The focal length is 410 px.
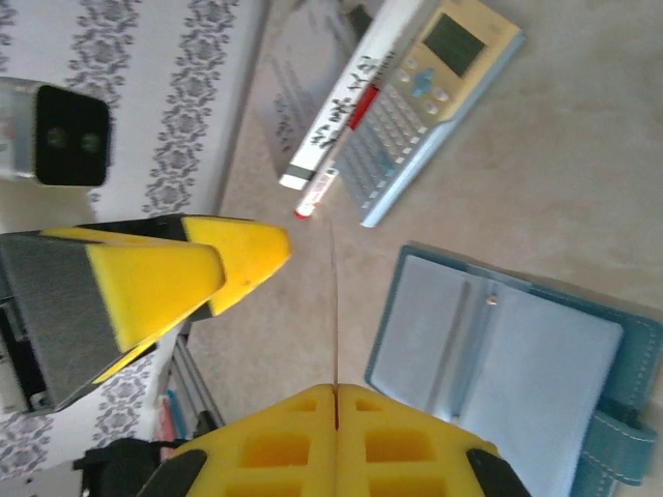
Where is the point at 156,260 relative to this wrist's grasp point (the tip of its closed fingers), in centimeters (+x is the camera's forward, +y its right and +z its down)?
(3.5, -5.6, -3.3)

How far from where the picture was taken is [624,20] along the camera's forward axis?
0.195 metres

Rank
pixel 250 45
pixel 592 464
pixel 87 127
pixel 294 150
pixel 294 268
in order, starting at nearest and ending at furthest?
1. pixel 592 464
2. pixel 87 127
3. pixel 294 150
4. pixel 294 268
5. pixel 250 45

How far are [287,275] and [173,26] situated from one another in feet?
1.493

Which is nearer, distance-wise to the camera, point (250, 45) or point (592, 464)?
point (592, 464)

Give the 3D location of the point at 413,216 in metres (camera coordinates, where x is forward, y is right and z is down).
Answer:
(0.292, 0.059, -0.026)

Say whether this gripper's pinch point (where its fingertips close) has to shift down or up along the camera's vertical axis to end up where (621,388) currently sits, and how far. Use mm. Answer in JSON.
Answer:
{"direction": "down", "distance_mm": 21}

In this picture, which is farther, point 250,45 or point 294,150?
point 250,45

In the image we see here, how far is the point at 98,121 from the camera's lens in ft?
0.636

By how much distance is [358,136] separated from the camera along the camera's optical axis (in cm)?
33.5

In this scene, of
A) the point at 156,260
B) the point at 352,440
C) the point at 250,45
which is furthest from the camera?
the point at 250,45

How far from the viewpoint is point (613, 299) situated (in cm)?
18.0

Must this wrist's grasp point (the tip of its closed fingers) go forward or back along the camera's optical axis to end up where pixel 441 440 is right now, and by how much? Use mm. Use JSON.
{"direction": "back", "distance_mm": 27}

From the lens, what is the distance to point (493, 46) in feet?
0.784

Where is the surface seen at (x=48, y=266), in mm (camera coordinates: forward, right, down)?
(124, -87, 4)

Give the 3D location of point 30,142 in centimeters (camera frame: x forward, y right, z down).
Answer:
(16.4, -12.3, -4.5)

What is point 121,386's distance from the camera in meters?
0.710

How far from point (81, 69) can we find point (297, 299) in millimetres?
472

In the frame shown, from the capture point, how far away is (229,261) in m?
0.218

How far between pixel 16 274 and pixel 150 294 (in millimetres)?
43

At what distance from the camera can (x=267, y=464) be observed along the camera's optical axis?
7.1cm

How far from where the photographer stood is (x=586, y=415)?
0.553 ft

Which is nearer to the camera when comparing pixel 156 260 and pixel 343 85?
pixel 156 260

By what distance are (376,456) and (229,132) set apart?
0.695 meters

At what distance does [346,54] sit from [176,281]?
0.268 meters

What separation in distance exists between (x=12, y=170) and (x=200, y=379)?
491mm

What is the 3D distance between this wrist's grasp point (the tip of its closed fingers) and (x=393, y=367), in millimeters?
192
